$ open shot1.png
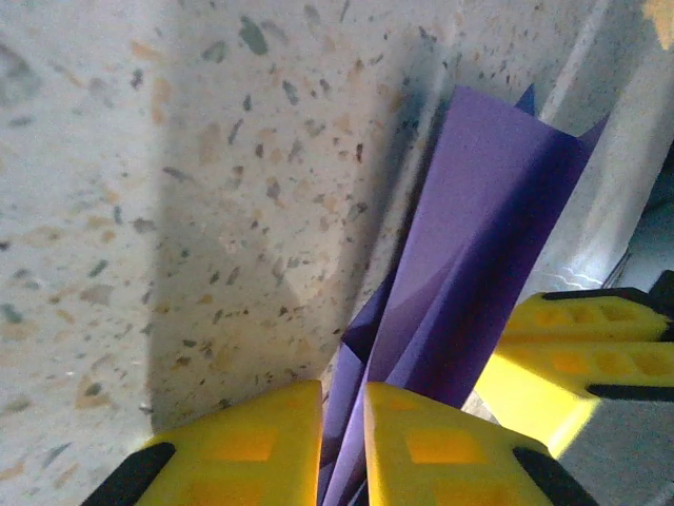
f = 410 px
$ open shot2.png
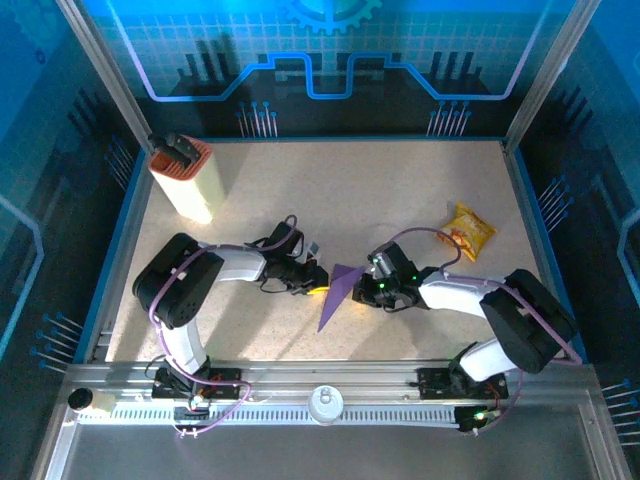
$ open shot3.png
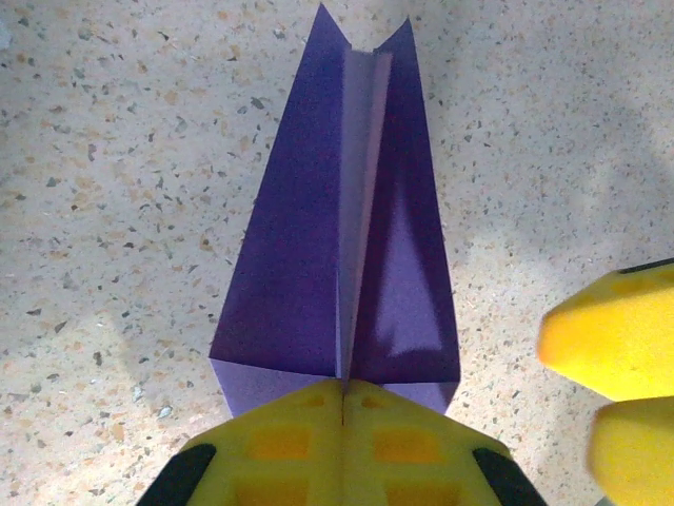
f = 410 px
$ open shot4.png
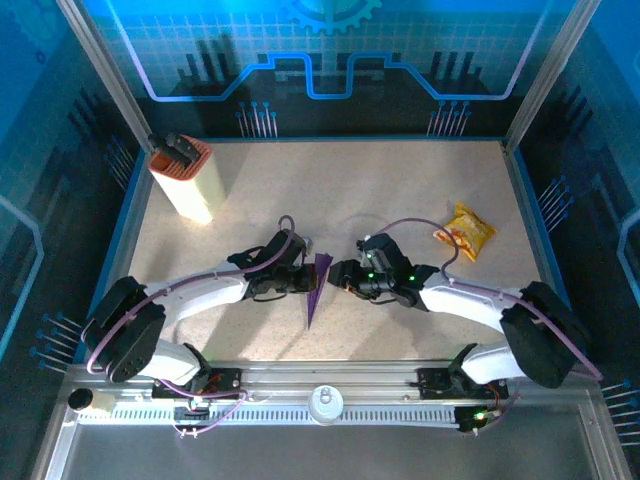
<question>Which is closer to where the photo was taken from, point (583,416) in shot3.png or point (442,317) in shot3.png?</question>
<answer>Point (442,317) in shot3.png.</answer>
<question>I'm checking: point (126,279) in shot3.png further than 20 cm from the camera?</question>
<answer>No.</answer>
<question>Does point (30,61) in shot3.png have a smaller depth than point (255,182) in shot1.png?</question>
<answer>No.</answer>
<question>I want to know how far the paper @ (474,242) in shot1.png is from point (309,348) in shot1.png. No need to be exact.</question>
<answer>5 cm.</answer>
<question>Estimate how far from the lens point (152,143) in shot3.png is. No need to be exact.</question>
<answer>13 cm.</answer>
